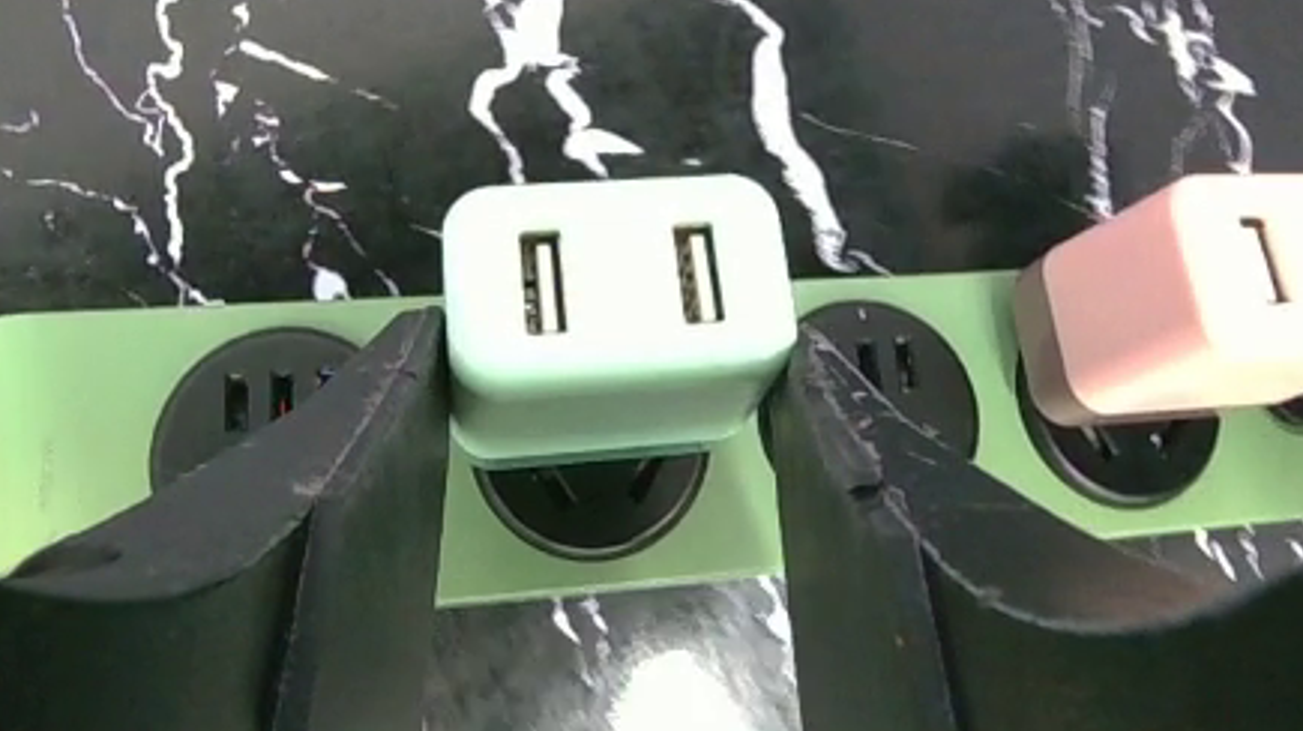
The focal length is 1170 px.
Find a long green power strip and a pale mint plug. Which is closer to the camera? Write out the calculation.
Long green power strip: at (67, 390), depth ~ 16.8 cm
Pale mint plug: at (615, 322), depth ~ 13.2 cm
Comparison: 13.2 < 16.8
Closer to the camera: pale mint plug
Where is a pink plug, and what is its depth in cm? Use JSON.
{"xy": [1229, 295], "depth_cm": 14.6}
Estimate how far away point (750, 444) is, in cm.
17.9
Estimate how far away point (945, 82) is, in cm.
23.9
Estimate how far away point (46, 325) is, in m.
0.170
